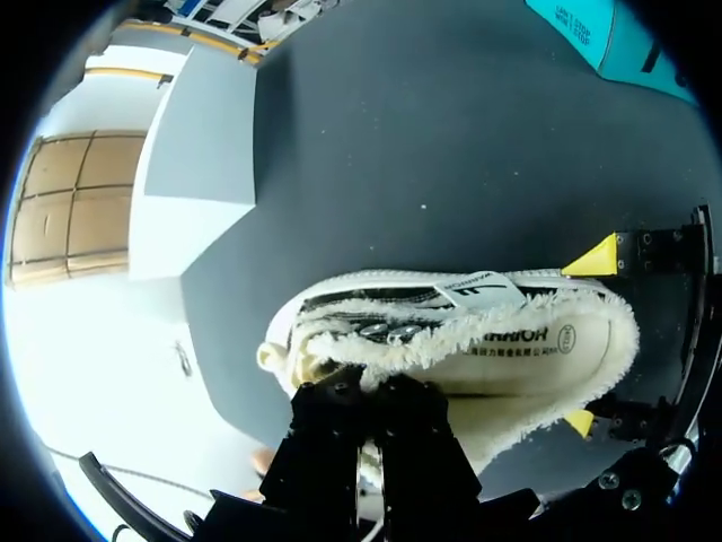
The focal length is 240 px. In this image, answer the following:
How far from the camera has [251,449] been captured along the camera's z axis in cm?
114.4

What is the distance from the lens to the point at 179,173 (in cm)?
16.5

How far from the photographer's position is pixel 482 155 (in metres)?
0.135

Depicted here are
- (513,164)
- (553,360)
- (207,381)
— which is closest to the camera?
(553,360)

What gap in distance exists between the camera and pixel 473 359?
127 mm

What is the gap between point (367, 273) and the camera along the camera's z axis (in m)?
0.176

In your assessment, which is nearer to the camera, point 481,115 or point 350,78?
point 481,115

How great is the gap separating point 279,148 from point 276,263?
5.25 inches

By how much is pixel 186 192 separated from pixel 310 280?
0.159 meters

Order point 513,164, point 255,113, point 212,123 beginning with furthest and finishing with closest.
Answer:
1. point 255,113
2. point 212,123
3. point 513,164

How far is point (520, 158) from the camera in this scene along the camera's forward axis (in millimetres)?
121

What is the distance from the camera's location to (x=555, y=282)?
98mm

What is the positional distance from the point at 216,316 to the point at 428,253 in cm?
35.5

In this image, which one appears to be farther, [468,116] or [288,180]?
[288,180]

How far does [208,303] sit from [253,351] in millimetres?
155

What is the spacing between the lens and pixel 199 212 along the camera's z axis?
8.34 inches

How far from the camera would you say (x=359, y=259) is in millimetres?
190

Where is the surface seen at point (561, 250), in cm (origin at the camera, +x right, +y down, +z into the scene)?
(12.3, -1.7, 11.4)

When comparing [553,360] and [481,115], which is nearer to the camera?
[553,360]

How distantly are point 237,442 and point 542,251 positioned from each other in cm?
172.2

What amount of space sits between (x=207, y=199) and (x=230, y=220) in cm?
7.3

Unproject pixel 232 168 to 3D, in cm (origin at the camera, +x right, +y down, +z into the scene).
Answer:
(-15.8, -12.7, 22.7)

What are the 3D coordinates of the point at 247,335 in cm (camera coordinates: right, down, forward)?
(-16.3, 7.9, 28.8)
